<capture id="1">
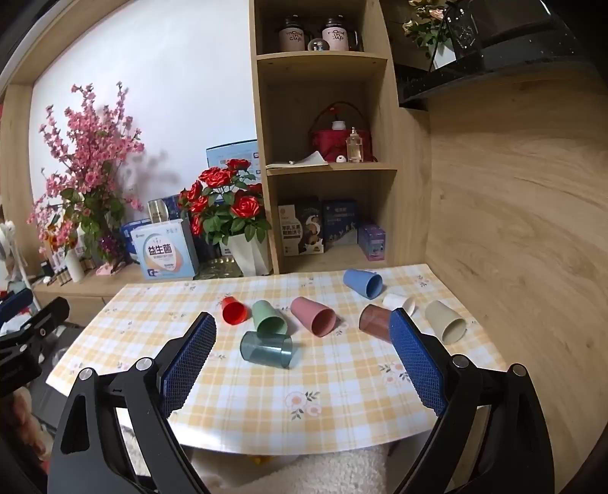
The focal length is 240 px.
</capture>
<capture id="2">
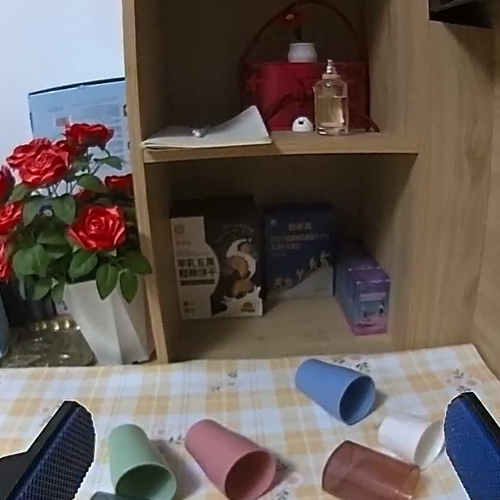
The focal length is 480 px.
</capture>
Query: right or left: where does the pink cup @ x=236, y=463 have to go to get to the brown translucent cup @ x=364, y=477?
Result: right
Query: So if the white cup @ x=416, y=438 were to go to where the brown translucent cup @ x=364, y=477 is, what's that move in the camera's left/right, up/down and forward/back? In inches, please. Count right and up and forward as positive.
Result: [-2.8, -0.9, -1.9]
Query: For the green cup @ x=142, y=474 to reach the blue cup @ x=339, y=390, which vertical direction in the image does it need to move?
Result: up
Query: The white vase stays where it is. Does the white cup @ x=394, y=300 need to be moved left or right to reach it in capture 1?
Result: left
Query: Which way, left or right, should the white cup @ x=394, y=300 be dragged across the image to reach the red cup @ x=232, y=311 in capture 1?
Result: left
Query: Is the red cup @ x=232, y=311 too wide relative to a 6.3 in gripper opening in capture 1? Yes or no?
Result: No
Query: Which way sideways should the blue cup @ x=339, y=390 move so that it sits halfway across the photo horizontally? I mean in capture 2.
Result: left
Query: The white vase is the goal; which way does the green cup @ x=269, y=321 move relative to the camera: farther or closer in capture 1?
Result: farther
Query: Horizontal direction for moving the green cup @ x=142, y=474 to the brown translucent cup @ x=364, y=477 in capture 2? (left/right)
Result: right
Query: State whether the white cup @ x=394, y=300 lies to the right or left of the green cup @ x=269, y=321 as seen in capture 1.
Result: right
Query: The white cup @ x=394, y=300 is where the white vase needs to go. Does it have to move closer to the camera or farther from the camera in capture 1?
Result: closer
